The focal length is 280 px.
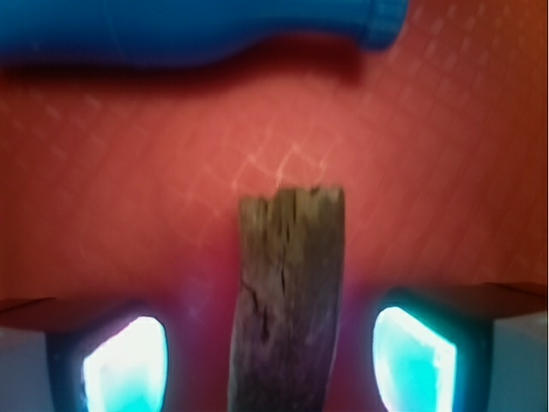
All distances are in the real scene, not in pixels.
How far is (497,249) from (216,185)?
8.1cm

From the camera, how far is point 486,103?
7.7 centimetres

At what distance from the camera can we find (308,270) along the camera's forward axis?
6.0 cm

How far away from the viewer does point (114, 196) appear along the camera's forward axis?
7.4cm

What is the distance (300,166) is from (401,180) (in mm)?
28

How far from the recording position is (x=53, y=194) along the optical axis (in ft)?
0.24

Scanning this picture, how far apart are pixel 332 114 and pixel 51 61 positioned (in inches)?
2.91

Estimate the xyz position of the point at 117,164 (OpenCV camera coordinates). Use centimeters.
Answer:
(-3.9, -1.2, 7.5)

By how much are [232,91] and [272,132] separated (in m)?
0.02

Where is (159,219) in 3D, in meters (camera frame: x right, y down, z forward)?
(-0.027, 0.002, 0.075)

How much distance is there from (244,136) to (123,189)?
35 mm

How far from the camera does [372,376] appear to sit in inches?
2.88

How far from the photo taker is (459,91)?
0.08 m

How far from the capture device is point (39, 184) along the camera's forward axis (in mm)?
74

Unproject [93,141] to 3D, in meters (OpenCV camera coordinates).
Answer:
(-0.046, -0.019, 0.075)

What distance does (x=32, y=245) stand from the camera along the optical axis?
0.07 meters

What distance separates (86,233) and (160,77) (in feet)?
0.15

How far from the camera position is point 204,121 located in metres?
0.08
